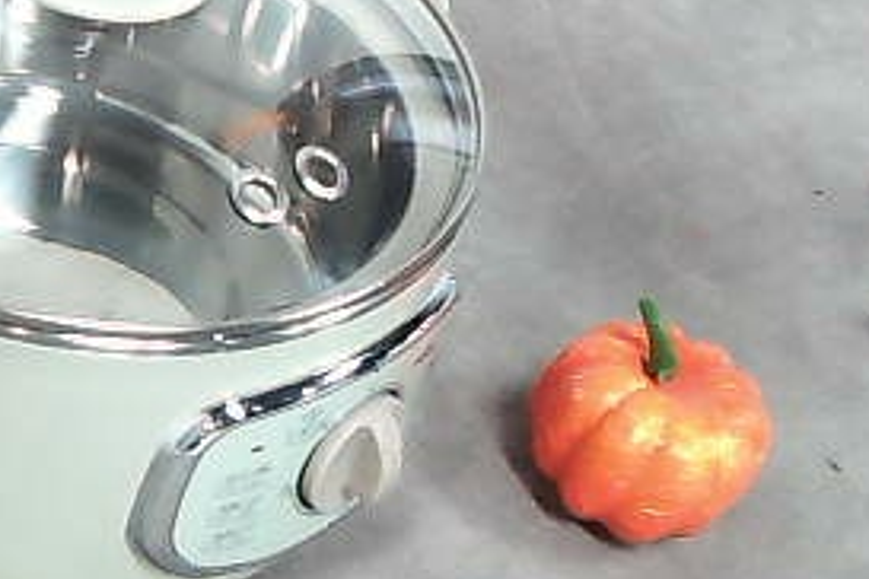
Compared with the lid, is the orange pumpkin further right or left in the photo?
Options: right | left
right
In the image, is the orange pumpkin down or up with respect to the lid?
Options: up | down
down
Is a gripper opening of 11 cm wide enough to fit around the orange pumpkin?
Options: No | Yes
Yes
